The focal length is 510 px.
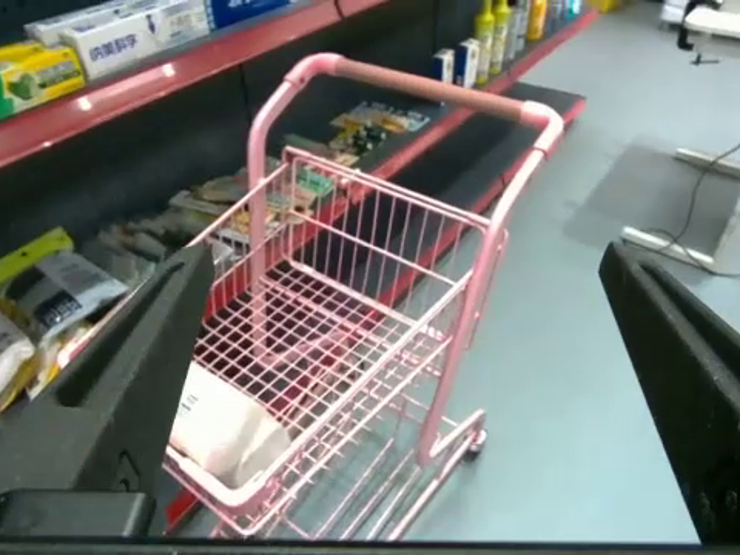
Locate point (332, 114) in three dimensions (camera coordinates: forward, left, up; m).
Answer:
(1.404, 0.107, 0.451)

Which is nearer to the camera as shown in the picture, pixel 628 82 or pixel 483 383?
pixel 483 383

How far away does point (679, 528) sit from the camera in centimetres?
112.4

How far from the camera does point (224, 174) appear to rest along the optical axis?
3.896 feet

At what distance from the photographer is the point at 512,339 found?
4.792 feet

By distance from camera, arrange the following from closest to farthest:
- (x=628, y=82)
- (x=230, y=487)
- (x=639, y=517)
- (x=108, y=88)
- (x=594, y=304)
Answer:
(x=230, y=487)
(x=108, y=88)
(x=639, y=517)
(x=594, y=304)
(x=628, y=82)

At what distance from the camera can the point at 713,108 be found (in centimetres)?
234.9

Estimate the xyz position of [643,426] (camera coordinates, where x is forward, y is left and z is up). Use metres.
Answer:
(1.287, -0.697, -0.381)

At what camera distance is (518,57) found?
5.274ft

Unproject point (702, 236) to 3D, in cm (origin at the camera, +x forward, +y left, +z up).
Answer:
(176.5, -115.8, 14.2)

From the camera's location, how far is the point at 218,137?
113.0cm

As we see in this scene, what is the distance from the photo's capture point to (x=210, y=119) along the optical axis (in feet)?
3.594

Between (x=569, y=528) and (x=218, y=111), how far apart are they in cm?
121.1

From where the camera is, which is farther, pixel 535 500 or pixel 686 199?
pixel 686 199

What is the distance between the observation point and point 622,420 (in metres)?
1.300

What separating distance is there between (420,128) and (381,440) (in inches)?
32.20

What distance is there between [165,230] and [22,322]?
1.009 ft

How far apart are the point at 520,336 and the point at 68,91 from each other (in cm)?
124.0

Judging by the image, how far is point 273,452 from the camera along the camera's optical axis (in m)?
0.531

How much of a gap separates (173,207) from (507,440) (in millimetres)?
967

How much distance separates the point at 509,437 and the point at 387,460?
31.2cm

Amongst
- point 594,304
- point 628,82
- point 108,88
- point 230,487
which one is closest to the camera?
point 230,487

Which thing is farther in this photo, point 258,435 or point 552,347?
point 552,347
